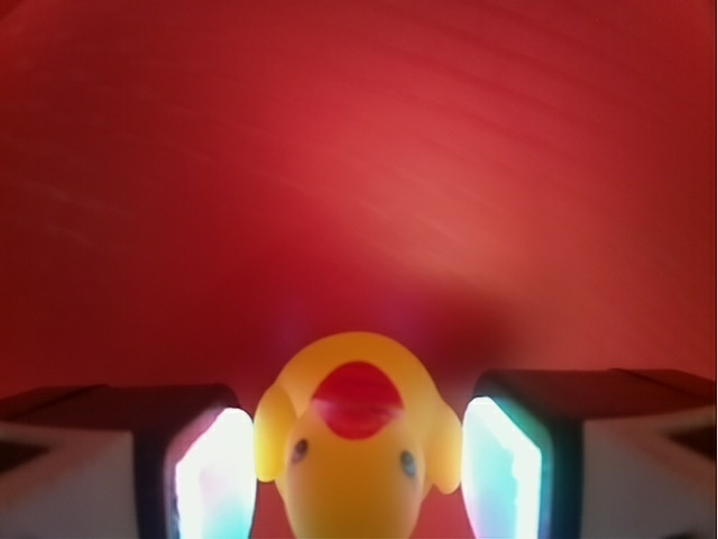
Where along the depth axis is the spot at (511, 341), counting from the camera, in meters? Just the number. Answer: 0.098
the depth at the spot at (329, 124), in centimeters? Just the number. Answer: 8.8
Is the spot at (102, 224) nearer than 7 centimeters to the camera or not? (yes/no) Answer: No.
